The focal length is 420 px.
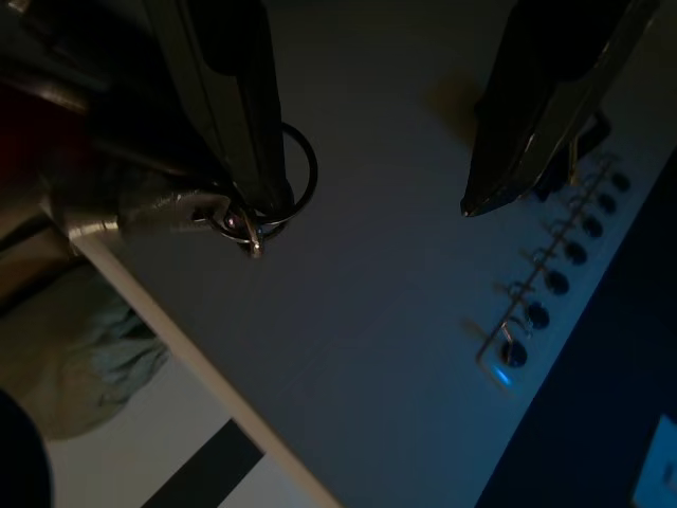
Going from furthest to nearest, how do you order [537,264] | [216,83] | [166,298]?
[537,264] > [166,298] > [216,83]

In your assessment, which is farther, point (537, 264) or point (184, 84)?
point (537, 264)

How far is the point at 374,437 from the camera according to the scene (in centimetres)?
26.9

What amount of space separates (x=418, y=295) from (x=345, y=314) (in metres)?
0.07

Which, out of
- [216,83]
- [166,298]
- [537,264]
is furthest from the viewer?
[537,264]

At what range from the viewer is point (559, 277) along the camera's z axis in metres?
0.40

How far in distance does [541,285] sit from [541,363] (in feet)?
0.25

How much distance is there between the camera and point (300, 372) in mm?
266

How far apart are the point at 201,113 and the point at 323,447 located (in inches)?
8.98

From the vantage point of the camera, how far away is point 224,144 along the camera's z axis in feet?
0.26

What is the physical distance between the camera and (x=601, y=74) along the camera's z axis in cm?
6.7

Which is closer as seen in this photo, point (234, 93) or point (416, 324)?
point (234, 93)

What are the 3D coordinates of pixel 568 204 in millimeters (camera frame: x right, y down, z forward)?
(248, -62, 448)

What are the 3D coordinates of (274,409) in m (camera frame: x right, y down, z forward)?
(-0.038, 0.088, 0.252)

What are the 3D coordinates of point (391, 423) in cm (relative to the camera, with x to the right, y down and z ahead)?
(3.5, 10.7, 27.7)

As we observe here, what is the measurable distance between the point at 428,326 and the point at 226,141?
0.27 metres

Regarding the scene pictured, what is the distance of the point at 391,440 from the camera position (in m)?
0.27

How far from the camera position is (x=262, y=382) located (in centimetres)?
25.5

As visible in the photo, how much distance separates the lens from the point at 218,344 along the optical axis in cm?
25.5

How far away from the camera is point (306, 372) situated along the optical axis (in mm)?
267

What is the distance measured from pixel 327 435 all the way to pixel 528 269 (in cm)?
24.8

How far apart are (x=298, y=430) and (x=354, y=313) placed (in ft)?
0.28
